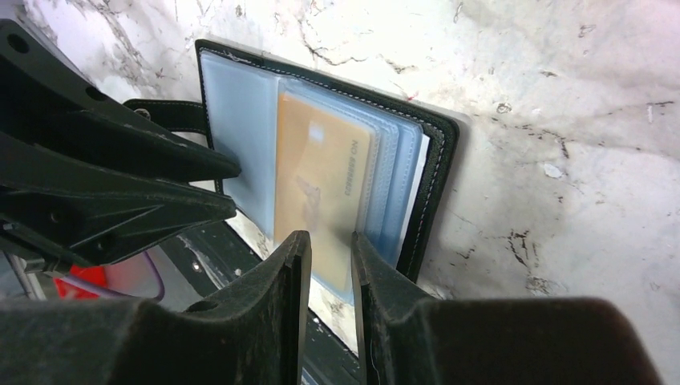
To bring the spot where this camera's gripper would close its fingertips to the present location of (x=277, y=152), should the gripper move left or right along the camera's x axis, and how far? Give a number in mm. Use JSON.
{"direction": "left", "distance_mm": 27}

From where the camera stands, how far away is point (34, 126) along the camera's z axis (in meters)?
0.163

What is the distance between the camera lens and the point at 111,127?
17.2cm

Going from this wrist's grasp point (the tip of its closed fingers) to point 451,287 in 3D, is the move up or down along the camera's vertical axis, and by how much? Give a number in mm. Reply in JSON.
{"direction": "down", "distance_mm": 19}

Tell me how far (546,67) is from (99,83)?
0.402 m

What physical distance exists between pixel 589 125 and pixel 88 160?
22.5 centimetres

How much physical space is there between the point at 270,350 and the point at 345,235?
0.088m

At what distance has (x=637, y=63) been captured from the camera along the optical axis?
82 millimetres

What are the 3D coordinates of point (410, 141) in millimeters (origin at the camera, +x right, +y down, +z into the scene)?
(24, -19, 122)

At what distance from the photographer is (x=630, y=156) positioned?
0.291 ft

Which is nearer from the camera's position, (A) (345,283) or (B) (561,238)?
(B) (561,238)

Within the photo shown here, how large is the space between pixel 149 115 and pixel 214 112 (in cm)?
5.3

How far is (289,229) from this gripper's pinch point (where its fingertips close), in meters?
0.043

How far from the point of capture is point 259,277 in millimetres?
93

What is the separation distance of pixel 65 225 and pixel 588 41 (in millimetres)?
216

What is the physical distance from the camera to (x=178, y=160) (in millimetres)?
195

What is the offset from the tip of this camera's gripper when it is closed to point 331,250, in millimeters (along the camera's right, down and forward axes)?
(0, 8, 17)

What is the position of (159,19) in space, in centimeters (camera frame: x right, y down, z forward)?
(-11.9, -11.5, 22.5)

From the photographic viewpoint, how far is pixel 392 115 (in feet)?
0.416

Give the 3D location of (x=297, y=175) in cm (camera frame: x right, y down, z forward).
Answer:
(-2.1, -0.9, 16.5)

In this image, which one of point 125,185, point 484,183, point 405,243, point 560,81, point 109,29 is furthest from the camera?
point 109,29

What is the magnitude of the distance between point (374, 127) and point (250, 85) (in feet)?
0.247

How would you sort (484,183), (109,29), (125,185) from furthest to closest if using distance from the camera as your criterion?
(109,29), (125,185), (484,183)

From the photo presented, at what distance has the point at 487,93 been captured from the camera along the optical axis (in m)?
0.107

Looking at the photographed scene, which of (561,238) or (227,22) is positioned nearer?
(561,238)

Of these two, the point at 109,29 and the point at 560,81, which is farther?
the point at 109,29

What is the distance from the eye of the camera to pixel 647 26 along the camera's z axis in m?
0.079
